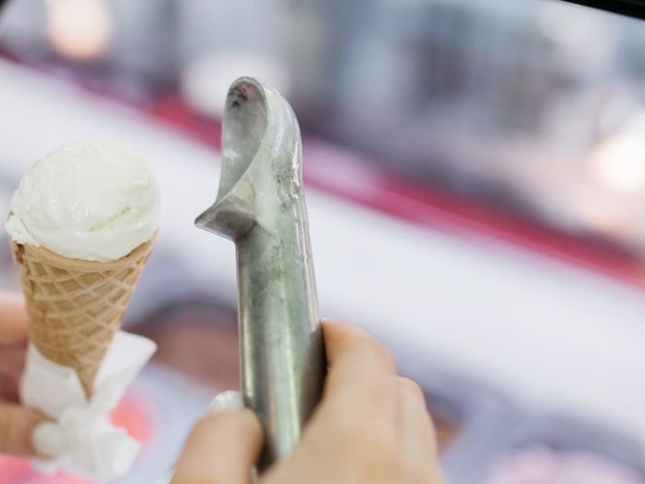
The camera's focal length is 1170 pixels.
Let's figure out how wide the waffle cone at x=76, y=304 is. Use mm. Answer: About 52 millimetres across.
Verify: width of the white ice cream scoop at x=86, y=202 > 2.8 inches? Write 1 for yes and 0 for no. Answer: 0
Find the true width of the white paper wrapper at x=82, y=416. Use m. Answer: 0.053 metres, roughly.
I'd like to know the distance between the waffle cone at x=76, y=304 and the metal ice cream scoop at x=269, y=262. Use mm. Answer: I get 106 millimetres.
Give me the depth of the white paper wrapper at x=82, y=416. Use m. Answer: Around 0.476 metres.
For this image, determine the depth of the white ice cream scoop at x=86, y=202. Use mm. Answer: The white ice cream scoop at x=86, y=202 sits about 411 millimetres away.
